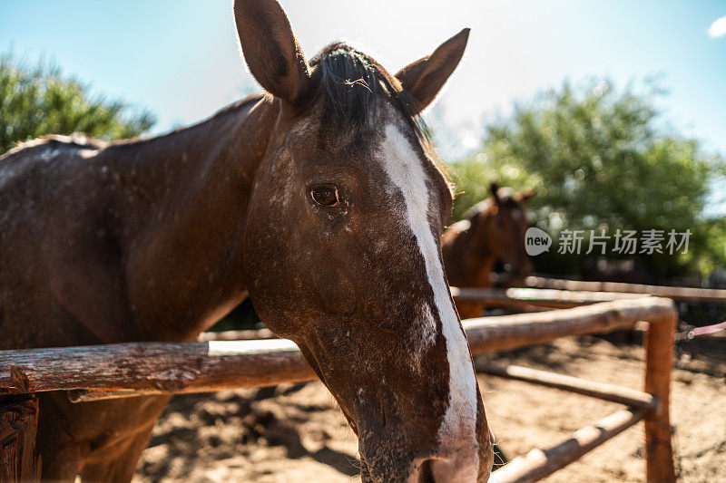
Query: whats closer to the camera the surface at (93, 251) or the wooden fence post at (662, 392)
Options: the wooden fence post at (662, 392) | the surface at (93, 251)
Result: the surface at (93, 251)
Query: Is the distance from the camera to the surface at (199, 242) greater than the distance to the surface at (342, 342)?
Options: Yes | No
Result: Yes
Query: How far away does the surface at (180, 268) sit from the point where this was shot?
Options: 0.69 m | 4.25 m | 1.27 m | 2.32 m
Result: 1.27 m
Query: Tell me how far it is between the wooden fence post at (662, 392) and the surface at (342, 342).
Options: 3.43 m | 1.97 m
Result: 1.97 m
